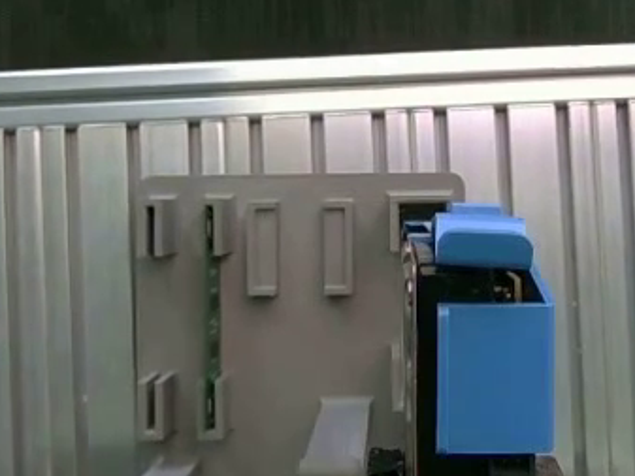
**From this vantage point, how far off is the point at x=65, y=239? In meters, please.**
0.502 m.

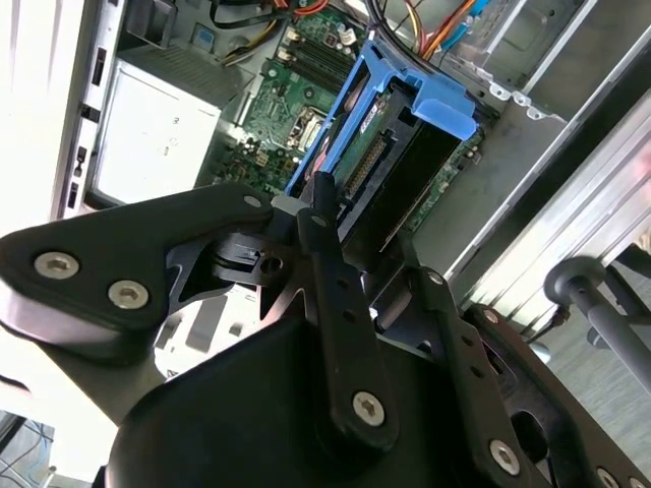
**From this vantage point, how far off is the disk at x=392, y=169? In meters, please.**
0.127 m.

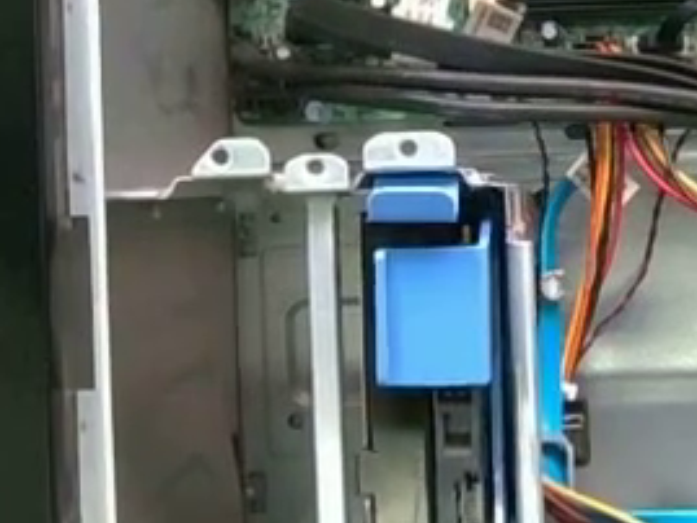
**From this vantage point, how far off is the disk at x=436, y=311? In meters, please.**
0.195 m.

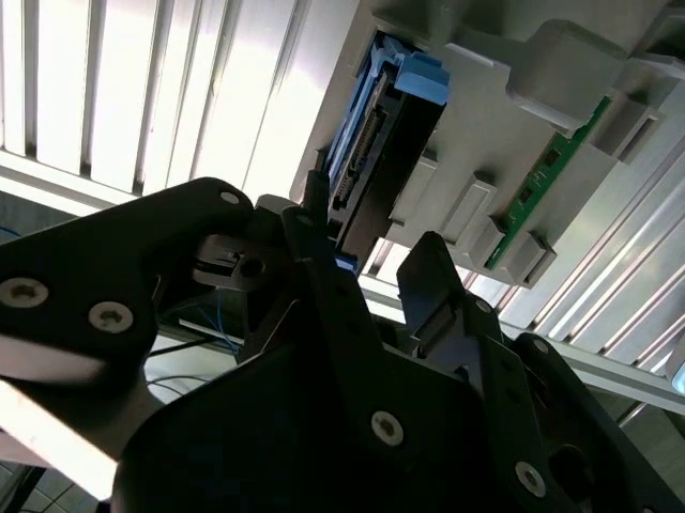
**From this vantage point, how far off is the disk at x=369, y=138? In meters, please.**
0.146 m.

